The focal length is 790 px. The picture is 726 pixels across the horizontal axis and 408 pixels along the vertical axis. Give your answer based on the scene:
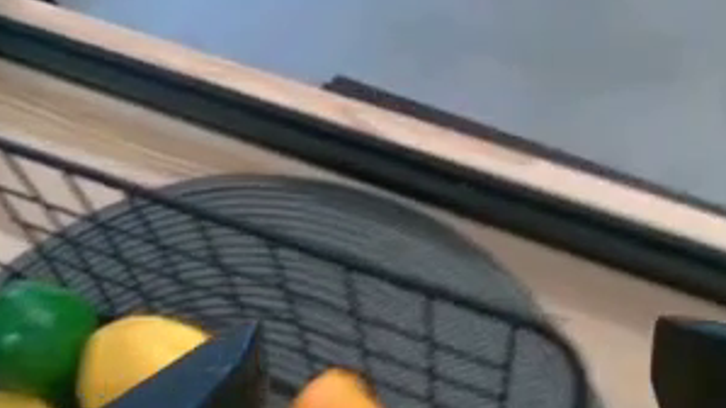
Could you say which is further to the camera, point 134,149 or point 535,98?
point 535,98

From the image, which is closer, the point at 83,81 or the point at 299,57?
the point at 83,81

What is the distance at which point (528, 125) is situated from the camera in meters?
1.387

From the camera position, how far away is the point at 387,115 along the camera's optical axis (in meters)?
0.419

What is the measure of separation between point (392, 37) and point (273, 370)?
3.978ft

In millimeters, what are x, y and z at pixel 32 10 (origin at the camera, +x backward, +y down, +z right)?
(-494, -120, -204)

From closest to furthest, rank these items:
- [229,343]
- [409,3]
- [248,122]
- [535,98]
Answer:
[229,343]
[248,122]
[535,98]
[409,3]

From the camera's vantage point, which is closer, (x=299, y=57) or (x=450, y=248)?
(x=450, y=248)

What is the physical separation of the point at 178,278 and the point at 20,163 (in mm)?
129

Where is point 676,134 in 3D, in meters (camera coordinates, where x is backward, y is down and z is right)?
(-1.333, -0.119, 0.540)

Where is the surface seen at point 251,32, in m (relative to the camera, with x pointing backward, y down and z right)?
(-1.578, -0.341, -0.221)

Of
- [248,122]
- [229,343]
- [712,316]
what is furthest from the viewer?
[248,122]

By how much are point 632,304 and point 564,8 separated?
4.022 feet

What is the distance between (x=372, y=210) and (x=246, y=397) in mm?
312

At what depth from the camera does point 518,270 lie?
38.0 centimetres

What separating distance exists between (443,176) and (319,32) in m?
1.205

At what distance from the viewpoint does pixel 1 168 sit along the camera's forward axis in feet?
1.498

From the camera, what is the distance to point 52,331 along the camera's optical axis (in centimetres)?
34.7

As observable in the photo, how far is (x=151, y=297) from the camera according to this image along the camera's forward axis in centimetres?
40.3

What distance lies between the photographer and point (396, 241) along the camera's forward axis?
396 mm

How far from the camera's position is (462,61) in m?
1.466

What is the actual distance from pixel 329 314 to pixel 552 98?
110.4 centimetres

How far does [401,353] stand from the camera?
371 millimetres
